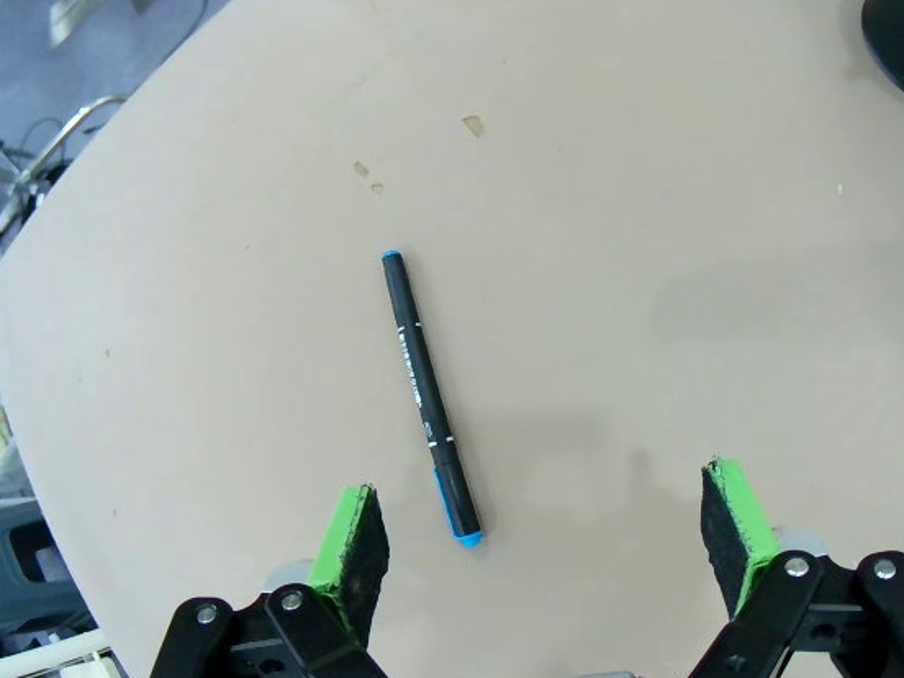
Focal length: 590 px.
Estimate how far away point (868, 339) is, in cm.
22.4
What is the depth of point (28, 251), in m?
0.311
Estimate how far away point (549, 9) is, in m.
0.264
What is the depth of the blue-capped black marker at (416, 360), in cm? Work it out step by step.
Actual span ≈ 13.0 cm
Opposite edges: (385, 253), (471, 545)
Span in pixels = √((471 − 385)² + (545 − 253)²) = 304 px
Distance = focal length × actual span / span in pixels = 590 × 13.0 / 304 = 25.2 cm
